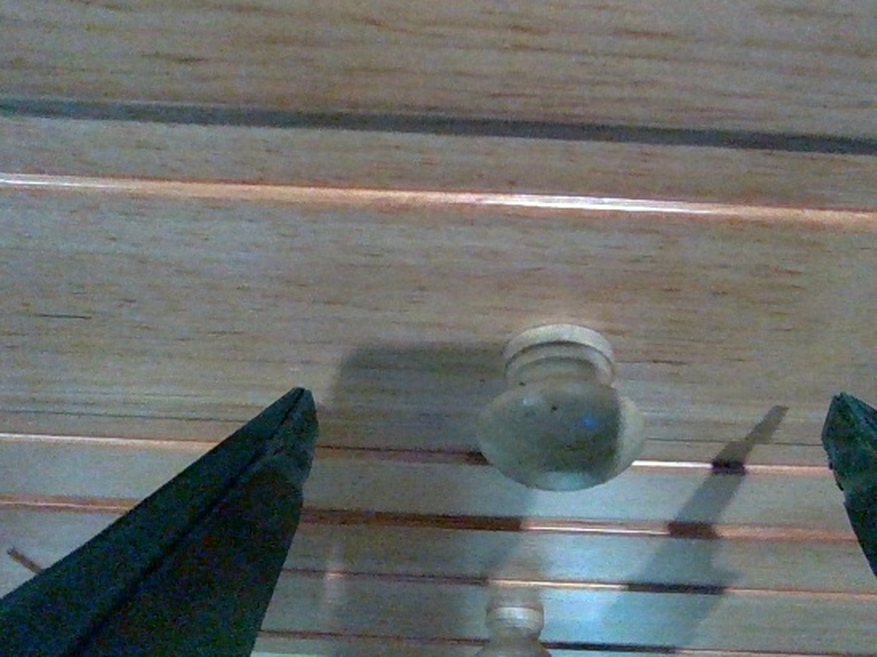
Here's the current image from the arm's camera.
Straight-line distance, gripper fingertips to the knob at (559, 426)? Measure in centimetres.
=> roughly 1.6 centimetres
